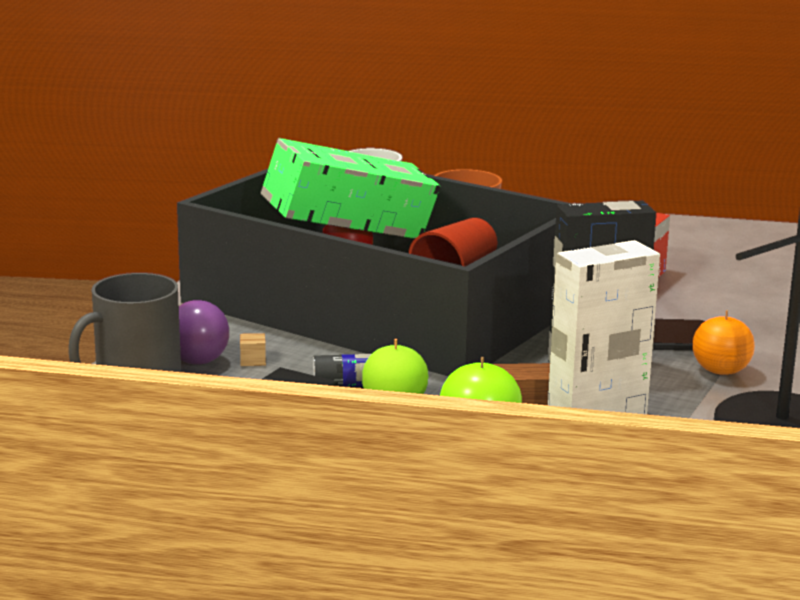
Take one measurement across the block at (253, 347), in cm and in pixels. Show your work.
True span ≈ 3.2 cm
Edges: (253, 334), (253, 365)
Apparent span = 365 − 334 = 31 px
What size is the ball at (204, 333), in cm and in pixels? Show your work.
True span ≈ 6.4 cm
Edges: (203, 301), (205, 363)
Apparent span = √((205 − 203)² + (363 − 301)²) = 62 px
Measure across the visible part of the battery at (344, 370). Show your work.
True span ≈ 4.9 cm
Edges: (313, 370), (362, 370)
Apparent span = 362 − 313 = 49 px
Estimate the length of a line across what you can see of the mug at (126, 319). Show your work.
True span ≈ 9.2 cm
Edges: (84, 315), (178, 324)
Apparent span = √((178 − 84)² + (324 − 315)²) = 94 px
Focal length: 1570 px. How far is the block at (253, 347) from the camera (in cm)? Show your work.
Depth = focal length × true span / apparent span = 1570 × 3.2 / 31 = 162.1 cm
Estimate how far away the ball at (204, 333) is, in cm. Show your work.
Depth = focal length × true span / apparent span = 1570 × 6.4 / 62 = 162.1 cm
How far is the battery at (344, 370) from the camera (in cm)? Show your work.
Depth = focal length × true span / apparent span = 1570 × 4.9 / 49 = 157.0 cm
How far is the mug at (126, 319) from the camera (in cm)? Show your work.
Depth = focal length × true span / apparent span = 1570 × 9.2 / 94 = 153.7 cm
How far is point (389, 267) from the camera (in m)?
1.62
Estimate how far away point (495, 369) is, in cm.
146.9
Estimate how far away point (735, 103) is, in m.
4.09
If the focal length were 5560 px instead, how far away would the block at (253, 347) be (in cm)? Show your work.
Depth = focal length × true span / apparent span = 5560 × 3.2 / 31 = 573.9 cm
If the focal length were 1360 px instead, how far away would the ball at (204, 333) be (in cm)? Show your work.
Depth = focal length × true span / apparent span = 1360 × 6.4 / 62 = 140.4 cm
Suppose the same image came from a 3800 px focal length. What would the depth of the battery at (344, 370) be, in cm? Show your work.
Depth = focal length × true span / apparent span = 3800 × 4.9 / 49 = 380.0 cm
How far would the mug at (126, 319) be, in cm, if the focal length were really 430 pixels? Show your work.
Depth = focal length × true span / apparent span = 430 × 9.2 / 94 = 42.1 cm
